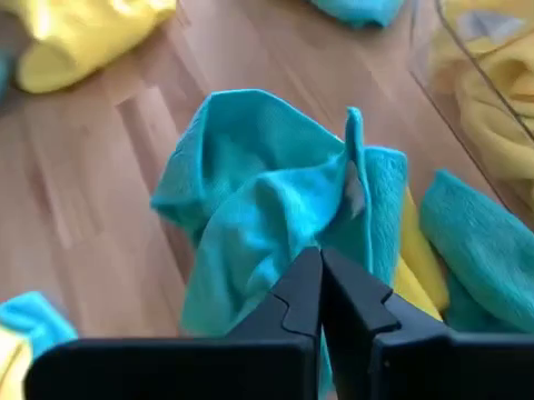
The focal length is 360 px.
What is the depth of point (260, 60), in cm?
34.0
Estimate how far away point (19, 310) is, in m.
0.281
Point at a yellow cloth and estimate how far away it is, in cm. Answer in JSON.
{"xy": [83, 31], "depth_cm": 32.4}
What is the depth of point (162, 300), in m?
0.287
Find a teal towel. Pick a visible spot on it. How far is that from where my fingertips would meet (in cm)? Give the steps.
Where the fingertips would meet: at (325, 263), depth ~ 10.9 cm
Teal towel: at (272, 189), depth ~ 23.7 cm
Forward = object depth - fingertip depth = 23.7 - 10.9 = 12.8 cm
Right of the fingertips ~ -2.3 cm
Down from the fingertips ~ -2.6 cm
Total distance = sqrt(forward**2 + right**2 + down**2) = sqrt(12.8**2 + (-2.3)**2 + (-2.6)**2) = 13.3 cm
